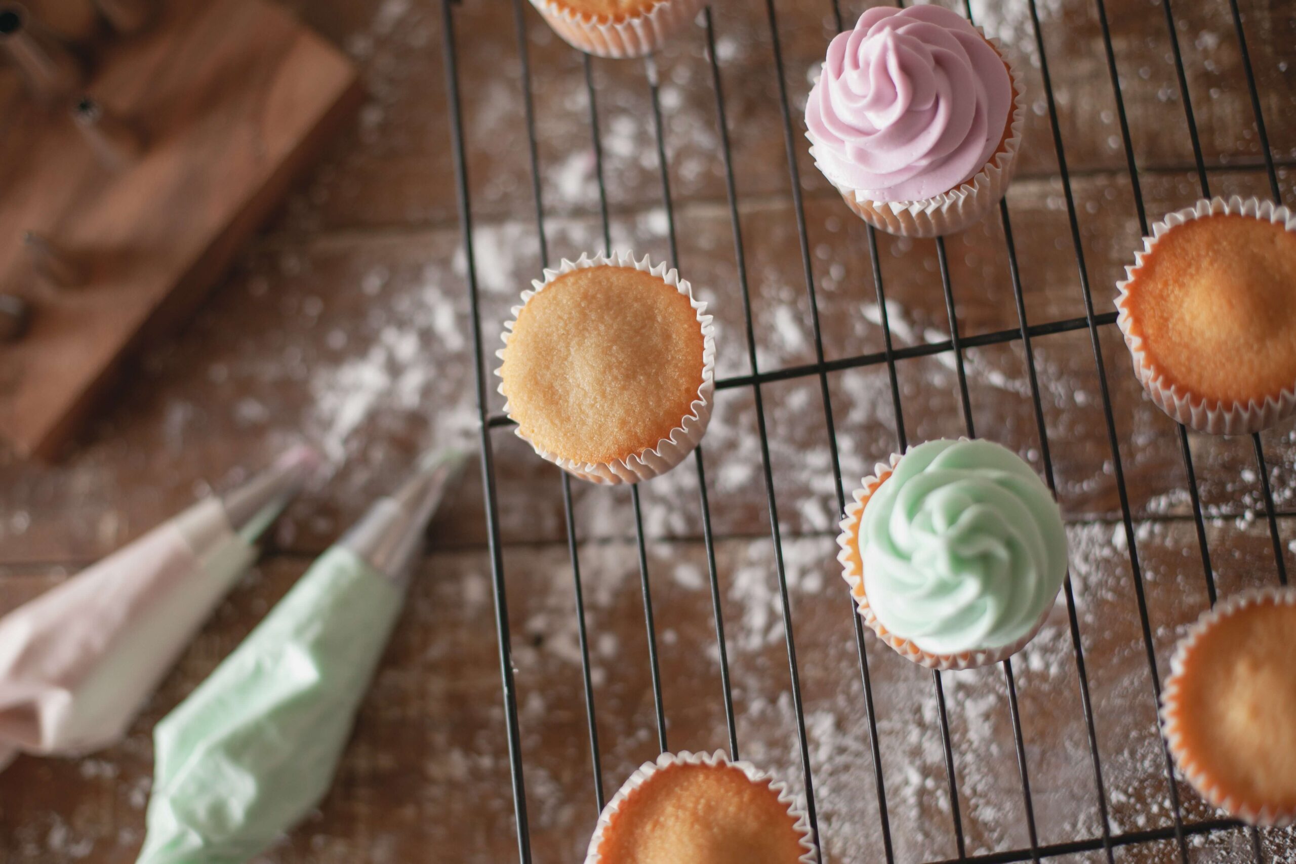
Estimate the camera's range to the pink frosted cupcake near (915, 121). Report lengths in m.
0.462
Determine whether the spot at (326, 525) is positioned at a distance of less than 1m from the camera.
yep
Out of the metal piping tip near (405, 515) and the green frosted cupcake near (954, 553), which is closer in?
green frosted cupcake
